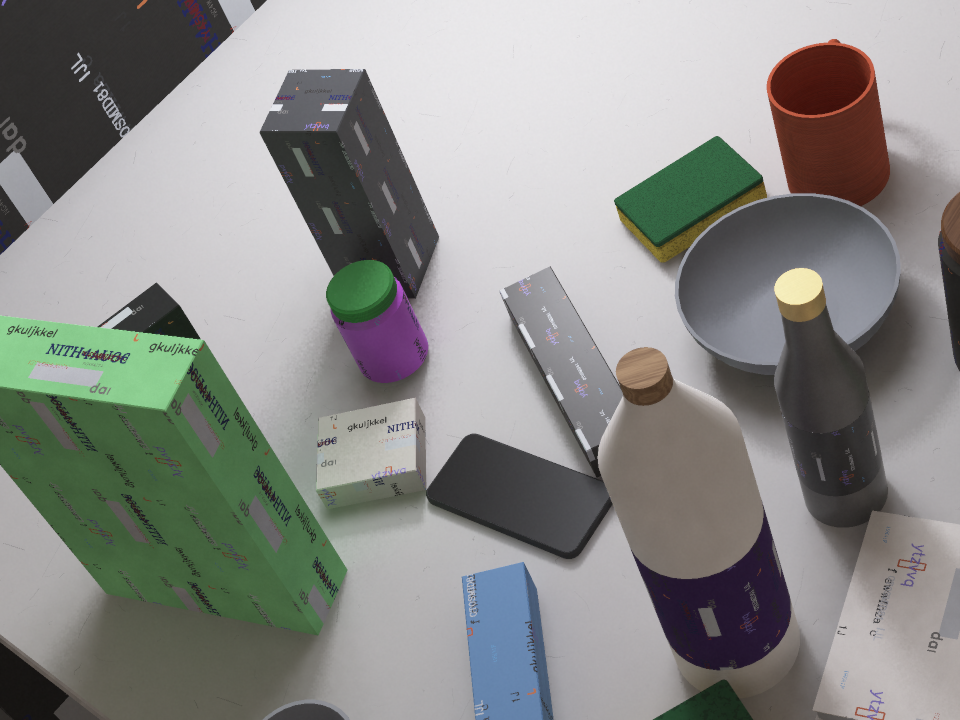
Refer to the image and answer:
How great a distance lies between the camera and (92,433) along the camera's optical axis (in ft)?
4.005

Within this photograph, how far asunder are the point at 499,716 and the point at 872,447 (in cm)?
31.3

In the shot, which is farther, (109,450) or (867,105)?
(867,105)

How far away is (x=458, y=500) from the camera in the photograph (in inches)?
55.08

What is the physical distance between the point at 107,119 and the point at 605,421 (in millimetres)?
680

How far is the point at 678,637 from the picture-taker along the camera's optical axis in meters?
1.196

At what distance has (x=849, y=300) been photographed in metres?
1.418

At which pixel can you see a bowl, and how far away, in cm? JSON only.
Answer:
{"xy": [772, 246], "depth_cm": 145.8}

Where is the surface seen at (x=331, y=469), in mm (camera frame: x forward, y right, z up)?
(1428, -116, -86)

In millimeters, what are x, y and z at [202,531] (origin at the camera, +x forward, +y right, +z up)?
(1287, -196, -121)

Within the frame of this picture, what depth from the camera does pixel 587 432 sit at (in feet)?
4.496

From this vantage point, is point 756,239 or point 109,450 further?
point 756,239

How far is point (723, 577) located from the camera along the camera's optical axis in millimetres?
1125

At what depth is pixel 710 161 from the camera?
1.523 metres

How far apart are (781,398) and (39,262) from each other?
0.813m

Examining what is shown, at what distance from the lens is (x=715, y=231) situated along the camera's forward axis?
144.7cm

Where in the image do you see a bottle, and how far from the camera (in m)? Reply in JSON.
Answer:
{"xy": [826, 408], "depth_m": 1.193}

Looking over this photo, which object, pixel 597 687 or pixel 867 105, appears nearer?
pixel 597 687

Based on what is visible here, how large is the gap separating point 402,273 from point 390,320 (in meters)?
0.093
